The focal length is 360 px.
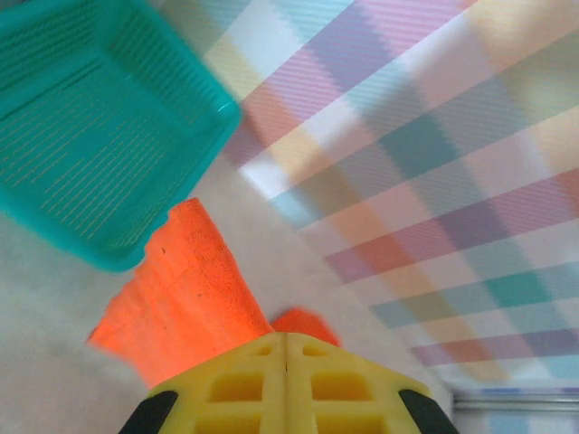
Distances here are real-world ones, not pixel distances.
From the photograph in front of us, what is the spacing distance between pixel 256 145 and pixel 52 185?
12.57 inches

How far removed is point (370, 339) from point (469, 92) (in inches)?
21.52

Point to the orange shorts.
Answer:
(185, 289)

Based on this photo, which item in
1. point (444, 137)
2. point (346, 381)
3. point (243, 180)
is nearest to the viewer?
point (346, 381)

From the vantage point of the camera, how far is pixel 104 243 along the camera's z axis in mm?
437

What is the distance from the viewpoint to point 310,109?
21.62 inches

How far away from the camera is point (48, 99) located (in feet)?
1.533

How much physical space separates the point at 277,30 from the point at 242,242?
1.109 feet

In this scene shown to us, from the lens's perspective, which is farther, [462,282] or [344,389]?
[462,282]

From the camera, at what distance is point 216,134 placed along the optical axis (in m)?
0.540

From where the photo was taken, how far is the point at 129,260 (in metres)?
0.370

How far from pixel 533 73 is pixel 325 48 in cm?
25.6

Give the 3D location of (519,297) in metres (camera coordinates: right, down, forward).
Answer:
(0.440, 0.147, 0.657)

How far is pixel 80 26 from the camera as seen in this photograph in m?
0.469

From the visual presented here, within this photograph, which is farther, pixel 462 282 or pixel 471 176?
pixel 462 282

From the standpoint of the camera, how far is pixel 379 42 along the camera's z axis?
0.454 metres

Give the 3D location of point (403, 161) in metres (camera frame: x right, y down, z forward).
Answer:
(0.187, -0.089, 0.554)

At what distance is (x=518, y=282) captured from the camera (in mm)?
636
